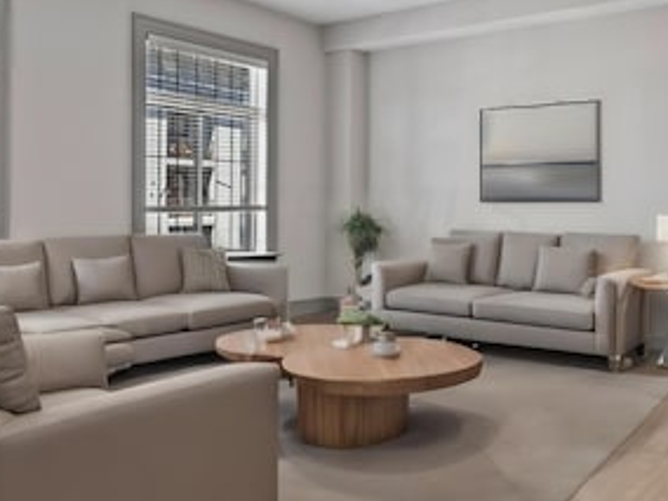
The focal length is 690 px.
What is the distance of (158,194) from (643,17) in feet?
14.6

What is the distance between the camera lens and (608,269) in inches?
218

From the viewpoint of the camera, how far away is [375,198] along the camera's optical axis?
24.9ft

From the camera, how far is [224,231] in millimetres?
6809

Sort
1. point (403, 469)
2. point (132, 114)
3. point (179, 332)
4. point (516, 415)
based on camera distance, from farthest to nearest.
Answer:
point (132, 114), point (179, 332), point (516, 415), point (403, 469)

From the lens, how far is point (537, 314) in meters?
5.17

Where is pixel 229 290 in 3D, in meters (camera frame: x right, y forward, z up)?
(-0.82, 5.67, -0.31)

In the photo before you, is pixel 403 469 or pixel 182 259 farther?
pixel 182 259

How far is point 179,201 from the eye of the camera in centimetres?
636

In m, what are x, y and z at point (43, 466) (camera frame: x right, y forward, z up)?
(-0.68, 1.72, -0.50)

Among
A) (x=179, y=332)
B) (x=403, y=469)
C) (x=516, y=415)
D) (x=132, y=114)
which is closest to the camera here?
(x=403, y=469)

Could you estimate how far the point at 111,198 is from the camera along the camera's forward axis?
5.66 metres

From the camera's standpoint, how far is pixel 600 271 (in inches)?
218

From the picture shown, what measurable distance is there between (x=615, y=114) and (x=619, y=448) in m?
3.43

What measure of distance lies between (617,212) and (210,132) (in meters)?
3.79

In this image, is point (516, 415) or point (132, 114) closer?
point (516, 415)

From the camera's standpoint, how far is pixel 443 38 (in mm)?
6881

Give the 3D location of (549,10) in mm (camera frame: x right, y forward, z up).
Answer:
(1886, 5807, 2099)

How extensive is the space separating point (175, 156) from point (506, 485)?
435cm

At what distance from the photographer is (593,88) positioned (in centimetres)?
598

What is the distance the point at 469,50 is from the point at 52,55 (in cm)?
382

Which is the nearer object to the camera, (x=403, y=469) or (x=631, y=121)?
(x=403, y=469)

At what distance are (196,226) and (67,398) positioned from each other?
4164 mm
